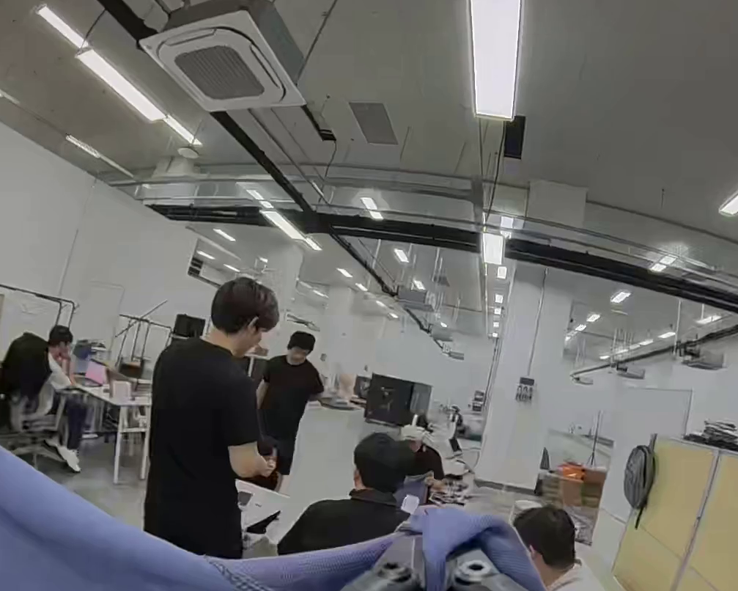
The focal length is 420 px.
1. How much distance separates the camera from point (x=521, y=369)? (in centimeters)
594cm.
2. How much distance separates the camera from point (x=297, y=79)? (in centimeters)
290cm.
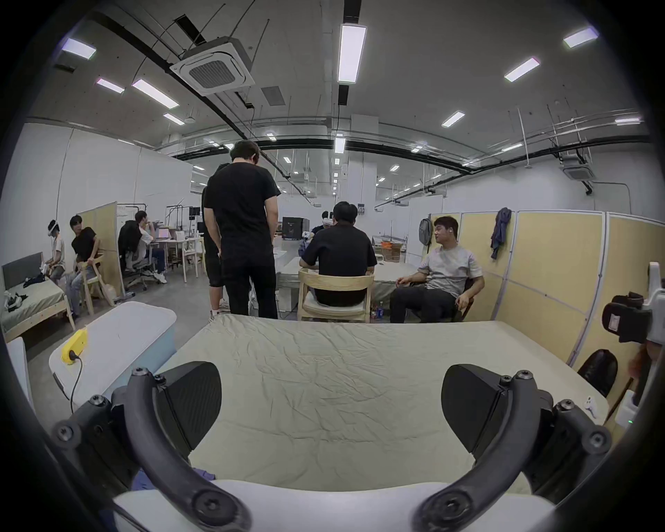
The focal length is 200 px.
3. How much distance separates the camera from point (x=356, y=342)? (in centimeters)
92cm.
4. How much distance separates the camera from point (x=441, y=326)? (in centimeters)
108cm.
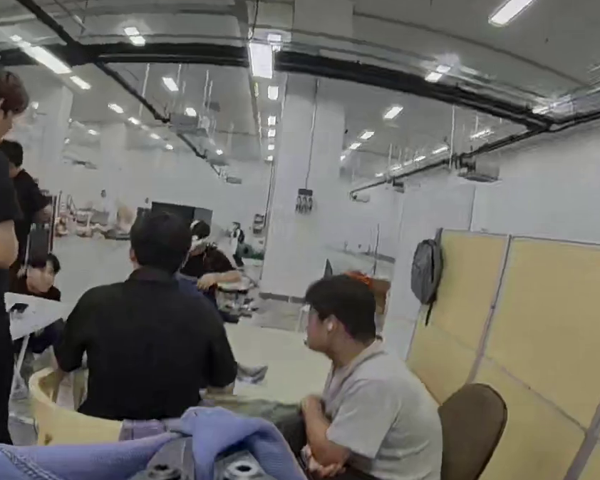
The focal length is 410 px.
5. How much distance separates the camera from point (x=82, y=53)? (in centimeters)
523cm.
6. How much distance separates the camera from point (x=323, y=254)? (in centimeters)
633cm.
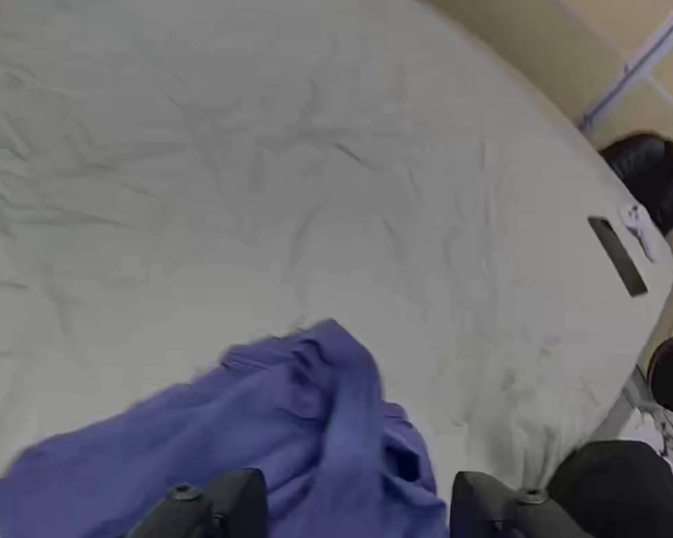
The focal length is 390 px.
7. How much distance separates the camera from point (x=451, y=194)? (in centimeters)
45cm.
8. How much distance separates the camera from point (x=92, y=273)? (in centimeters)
25cm.
